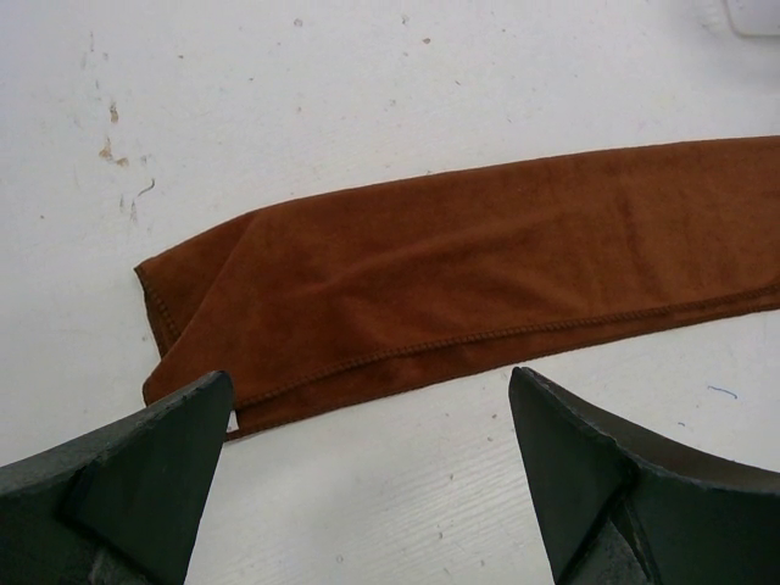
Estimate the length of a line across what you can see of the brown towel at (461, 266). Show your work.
True size ≈ 14.8 cm
Edges: (440, 175), (486, 369)
Size in the image = √((486 − 440)² + (369 − 175)²) = 199 px
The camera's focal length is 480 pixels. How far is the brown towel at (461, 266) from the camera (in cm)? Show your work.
Depth = focal length × true size / size in the image = 480 × 14.8 / 199 = 35.7 cm
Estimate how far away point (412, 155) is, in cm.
37.1
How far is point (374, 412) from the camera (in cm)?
31.7
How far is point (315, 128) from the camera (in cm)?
36.7
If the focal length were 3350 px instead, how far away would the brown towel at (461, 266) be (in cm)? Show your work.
Depth = focal length × true size / size in the image = 3350 × 14.8 / 199 = 249.1 cm
